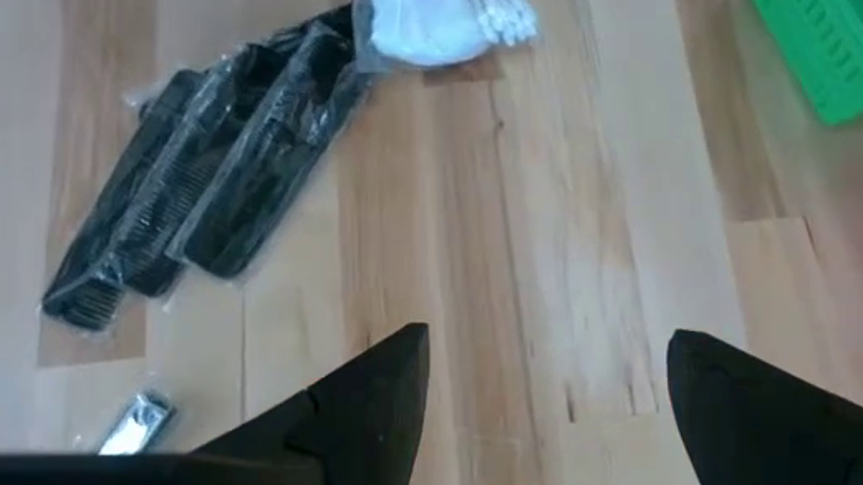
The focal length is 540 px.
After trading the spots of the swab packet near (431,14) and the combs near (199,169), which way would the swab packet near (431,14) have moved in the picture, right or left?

Left.

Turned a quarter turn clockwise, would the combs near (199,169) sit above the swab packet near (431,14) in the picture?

Yes.

